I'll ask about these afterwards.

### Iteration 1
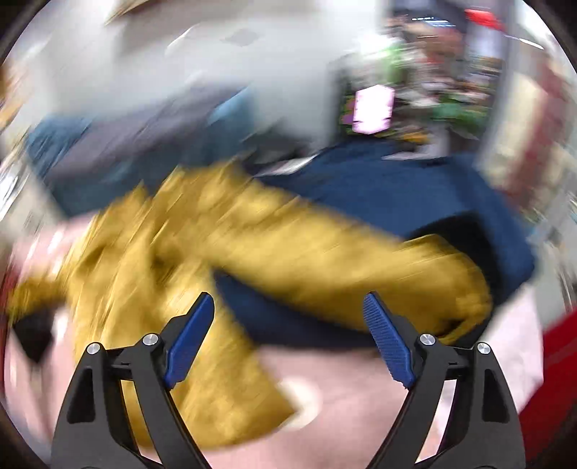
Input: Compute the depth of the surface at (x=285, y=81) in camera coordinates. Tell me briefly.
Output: Somewhere near 114.0 centimetres.

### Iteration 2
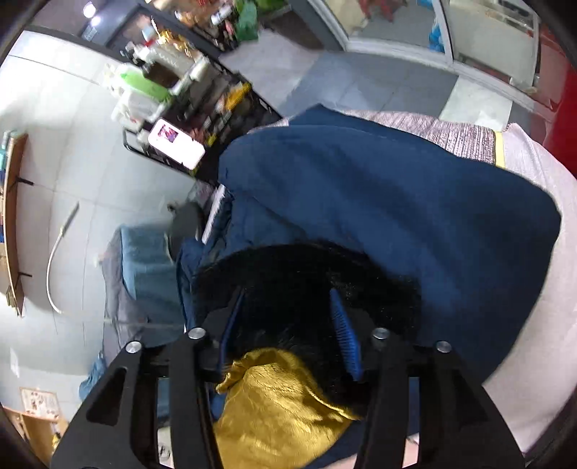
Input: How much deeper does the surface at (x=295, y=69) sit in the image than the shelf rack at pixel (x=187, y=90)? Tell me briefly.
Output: The surface at (x=295, y=69) is farther by 99.9 centimetres.
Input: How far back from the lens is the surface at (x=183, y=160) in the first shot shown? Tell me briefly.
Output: The depth is 87.2 centimetres.

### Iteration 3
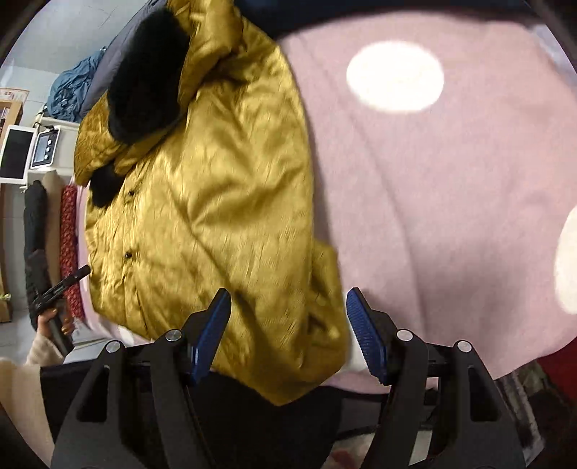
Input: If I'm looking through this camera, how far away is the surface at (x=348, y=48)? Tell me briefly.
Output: Looks like 13.0 centimetres.
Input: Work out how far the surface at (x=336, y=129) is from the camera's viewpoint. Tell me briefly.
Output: I'd estimate 13.8 centimetres.
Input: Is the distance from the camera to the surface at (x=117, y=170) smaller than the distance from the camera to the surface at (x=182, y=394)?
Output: nope

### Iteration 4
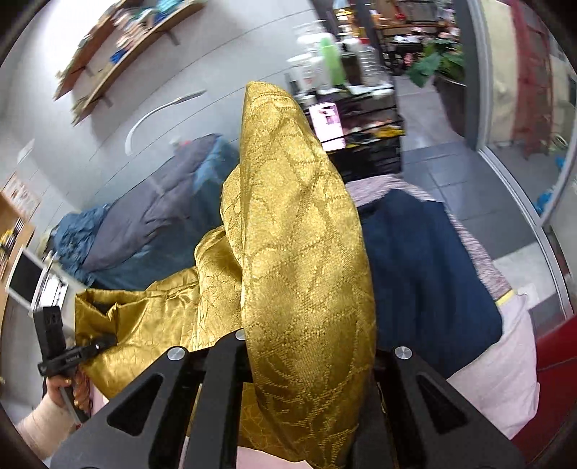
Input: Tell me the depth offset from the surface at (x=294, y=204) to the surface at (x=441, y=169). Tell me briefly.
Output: I'd say 117.4 centimetres.
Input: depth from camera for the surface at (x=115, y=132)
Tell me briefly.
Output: Maybe 117.6 centimetres.
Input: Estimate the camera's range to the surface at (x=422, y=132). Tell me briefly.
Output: Around 154.9 centimetres.
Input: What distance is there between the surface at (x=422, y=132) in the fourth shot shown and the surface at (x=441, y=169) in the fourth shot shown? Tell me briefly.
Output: About 53.5 centimetres, straight-line.
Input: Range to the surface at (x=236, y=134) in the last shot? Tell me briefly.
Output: It's roughly 130.2 centimetres from the lens.
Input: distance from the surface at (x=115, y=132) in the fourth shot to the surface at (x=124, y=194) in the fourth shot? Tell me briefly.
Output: Best guess: 61.8 centimetres.
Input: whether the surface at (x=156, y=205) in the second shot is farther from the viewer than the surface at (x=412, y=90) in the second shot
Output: yep
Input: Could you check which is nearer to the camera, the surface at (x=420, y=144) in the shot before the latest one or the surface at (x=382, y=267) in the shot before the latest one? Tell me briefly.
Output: The surface at (x=420, y=144) in the shot before the latest one is in front.
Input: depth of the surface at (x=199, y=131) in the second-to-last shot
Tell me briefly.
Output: It's about 16.4 centimetres away.
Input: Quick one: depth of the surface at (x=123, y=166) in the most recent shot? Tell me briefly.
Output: That's 142.6 centimetres.
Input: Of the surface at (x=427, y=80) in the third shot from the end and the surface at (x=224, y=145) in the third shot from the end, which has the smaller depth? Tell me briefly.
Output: Should be the surface at (x=224, y=145) in the third shot from the end.
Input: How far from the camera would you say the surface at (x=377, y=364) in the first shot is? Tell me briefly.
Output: Approximately 22.7 centimetres.
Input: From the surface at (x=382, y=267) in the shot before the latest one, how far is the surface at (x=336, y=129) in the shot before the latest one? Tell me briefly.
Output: I get 9.8 centimetres.
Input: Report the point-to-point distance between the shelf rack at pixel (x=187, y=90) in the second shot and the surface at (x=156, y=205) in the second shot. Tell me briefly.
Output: About 90.7 centimetres, straight-line.
